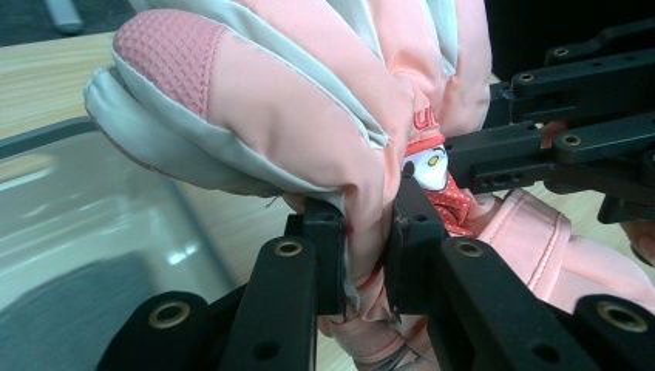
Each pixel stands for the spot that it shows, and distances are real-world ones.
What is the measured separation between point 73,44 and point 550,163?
0.430 m

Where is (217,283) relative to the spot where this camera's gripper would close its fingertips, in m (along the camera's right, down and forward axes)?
(-0.098, 0.071, 0.154)

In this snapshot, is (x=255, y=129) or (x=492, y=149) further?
(x=492, y=149)

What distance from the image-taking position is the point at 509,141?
0.315ft

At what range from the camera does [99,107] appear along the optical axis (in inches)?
2.81

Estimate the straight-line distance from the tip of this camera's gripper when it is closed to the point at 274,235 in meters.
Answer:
0.199

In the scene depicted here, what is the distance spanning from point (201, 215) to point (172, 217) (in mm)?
23

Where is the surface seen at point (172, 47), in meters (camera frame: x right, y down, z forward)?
(-0.031, -0.028, 0.067)

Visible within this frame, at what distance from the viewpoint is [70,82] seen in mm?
319

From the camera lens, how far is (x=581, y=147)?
103mm

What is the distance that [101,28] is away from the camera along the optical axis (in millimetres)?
1091

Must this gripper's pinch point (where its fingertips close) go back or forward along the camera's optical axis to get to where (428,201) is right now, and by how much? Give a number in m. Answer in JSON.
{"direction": "back", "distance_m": 0.031}

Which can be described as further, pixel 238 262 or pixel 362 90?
pixel 238 262

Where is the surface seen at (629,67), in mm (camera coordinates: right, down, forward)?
(111, -44, 123)

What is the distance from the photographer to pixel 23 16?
3.408ft

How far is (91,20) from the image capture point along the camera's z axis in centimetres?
109.1

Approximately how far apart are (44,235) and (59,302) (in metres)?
0.054

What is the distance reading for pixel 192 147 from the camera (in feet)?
0.245

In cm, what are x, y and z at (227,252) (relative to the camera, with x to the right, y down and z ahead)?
(-8.4, 5.6, 28.2)

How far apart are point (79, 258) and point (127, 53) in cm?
24.5

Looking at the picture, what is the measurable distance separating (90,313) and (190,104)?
0.782ft

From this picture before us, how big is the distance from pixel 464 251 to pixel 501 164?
0.136 ft

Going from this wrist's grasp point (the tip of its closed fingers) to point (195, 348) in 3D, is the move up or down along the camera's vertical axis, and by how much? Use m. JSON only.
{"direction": "down", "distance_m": 0.018}

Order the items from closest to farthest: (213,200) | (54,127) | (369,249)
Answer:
(369,249) → (54,127) → (213,200)

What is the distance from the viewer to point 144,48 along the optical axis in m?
0.067

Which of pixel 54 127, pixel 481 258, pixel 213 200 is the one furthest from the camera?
pixel 213 200

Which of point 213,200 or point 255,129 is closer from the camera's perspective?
point 255,129
